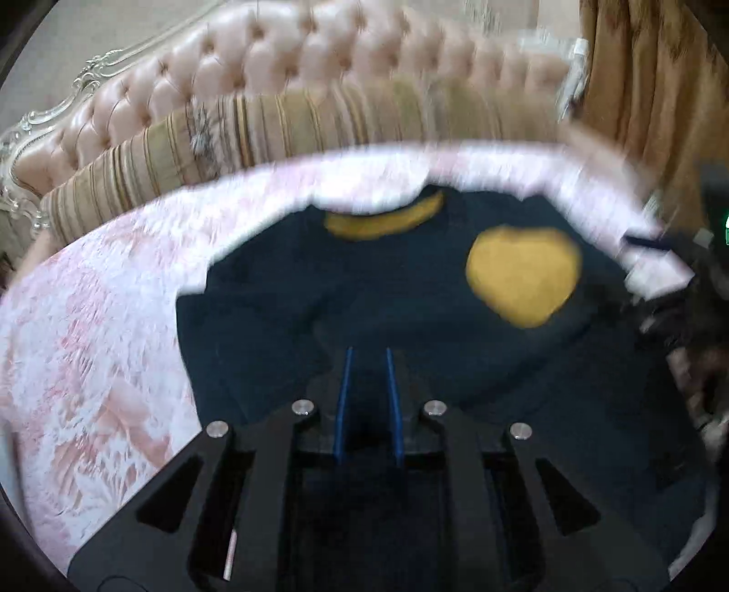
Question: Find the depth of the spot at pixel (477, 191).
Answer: 25.3 centimeters

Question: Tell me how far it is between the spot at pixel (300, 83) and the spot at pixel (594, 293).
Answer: 71.7 centimeters

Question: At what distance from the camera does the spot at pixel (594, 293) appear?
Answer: 15.7 centimeters

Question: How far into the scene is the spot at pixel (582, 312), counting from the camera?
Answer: 15.3 centimeters

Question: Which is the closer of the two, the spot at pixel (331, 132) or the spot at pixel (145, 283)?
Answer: the spot at pixel (145, 283)

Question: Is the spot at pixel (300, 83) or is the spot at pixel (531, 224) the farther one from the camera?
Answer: the spot at pixel (300, 83)

